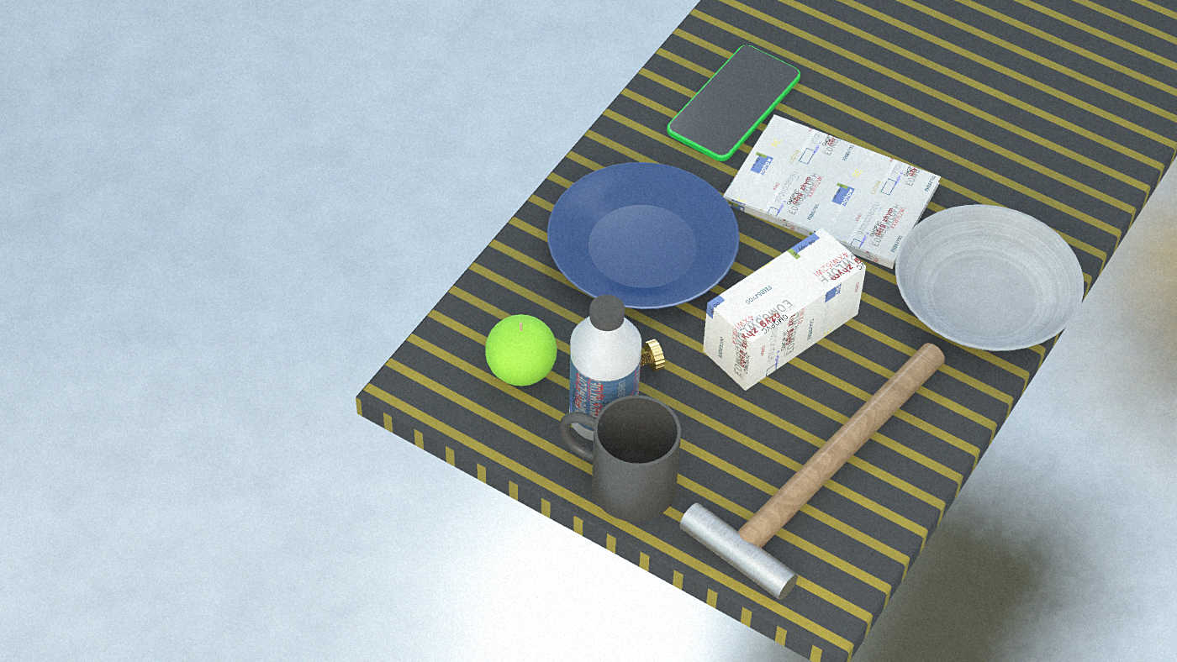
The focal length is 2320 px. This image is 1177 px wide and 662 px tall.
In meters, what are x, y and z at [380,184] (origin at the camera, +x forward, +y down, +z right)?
(3.373, -0.213, -0.302)

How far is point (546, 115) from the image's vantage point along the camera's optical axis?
136.33 inches

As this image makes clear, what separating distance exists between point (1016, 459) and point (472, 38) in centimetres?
107.6

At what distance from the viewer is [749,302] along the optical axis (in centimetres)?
210.4

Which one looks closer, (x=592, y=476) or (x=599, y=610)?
(x=592, y=476)

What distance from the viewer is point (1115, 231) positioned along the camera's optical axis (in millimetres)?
2260

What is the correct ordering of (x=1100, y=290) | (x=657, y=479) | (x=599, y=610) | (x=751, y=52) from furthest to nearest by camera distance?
(x=1100, y=290)
(x=599, y=610)
(x=751, y=52)
(x=657, y=479)

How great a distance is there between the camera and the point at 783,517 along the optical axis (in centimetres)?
202.5

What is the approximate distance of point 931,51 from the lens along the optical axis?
2.406m

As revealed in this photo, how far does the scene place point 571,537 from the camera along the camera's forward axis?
9.865ft

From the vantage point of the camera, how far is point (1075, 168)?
7.579 ft

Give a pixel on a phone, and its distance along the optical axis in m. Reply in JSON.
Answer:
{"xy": [733, 102], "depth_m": 2.345}

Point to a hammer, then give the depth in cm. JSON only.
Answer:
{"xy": [805, 482], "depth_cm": 204.3}

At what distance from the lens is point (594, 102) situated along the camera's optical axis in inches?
137.06

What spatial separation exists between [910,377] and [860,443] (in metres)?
0.084

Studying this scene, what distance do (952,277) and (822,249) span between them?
0.152 m

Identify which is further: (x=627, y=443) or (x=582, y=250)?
(x=582, y=250)

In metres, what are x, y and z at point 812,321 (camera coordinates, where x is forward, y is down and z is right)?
(2.134, -0.009, 0.206)

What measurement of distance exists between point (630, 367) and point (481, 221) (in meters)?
1.340
